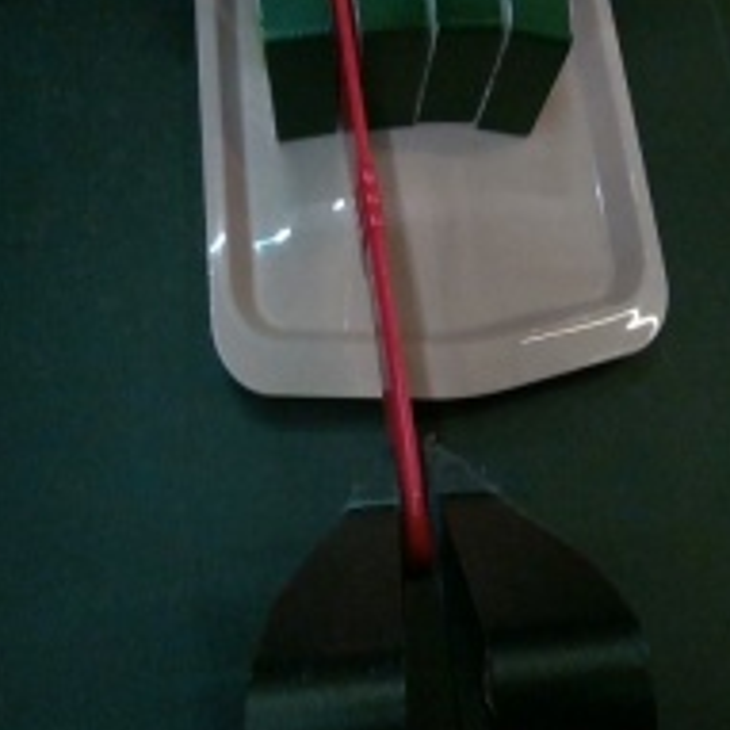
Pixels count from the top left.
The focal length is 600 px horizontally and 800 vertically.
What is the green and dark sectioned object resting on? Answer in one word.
Tray
The pale tray at column 433, row 292 from the surface at column 112, row 208, distance?
10.6 cm
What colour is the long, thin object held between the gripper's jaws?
Red or pinkish red
Please compute the straight-line distance between the surface at column 472, row 231 and the surface at column 579, row 510.
7.9 cm
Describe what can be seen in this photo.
A dark gripper holds a long, thin rod that extends over a pale, shiny tray with rounded corners. At the far end of the tray is a green and dark block-like object divided into sections. Everything sits above a dark green surface in dim light.
How far is the pale tray at column 433, row 292 from me, looking through this camera?
19.9 cm
